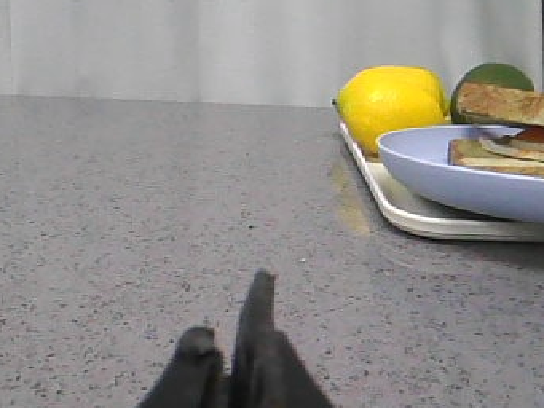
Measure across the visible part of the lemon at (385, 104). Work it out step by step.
Real span ≈ 8.6 cm
Endpoints: (345, 124), (439, 79)
Apparent span = sqrt((439 - 345)^2 + (124 - 79)^2) = 104 px
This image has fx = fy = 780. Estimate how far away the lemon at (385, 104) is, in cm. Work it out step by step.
Distance = focal length * real span / apparent span = 780 * 8.6 / 104 = 64.5 cm
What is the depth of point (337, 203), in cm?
50.9
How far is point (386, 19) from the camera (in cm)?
75.9
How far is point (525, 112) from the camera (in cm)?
46.6
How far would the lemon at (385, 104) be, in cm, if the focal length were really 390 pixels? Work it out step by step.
Distance = focal length * real span / apparent span = 390 * 8.6 / 104 = 32.2 cm
